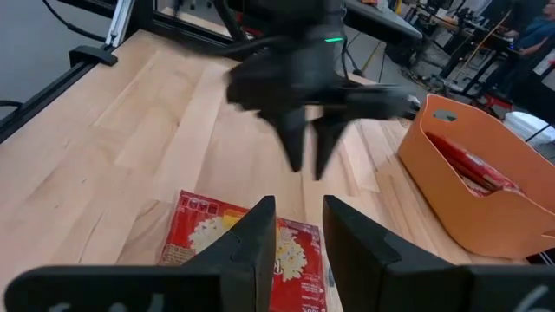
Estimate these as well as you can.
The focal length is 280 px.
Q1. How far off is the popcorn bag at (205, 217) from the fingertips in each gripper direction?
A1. left 8.7 cm / down 10.7 cm / forward 16.0 cm

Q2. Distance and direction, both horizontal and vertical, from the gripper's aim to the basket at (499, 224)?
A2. right 27.9 cm / down 15.3 cm

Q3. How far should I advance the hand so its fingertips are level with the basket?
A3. roughly 21.3 cm

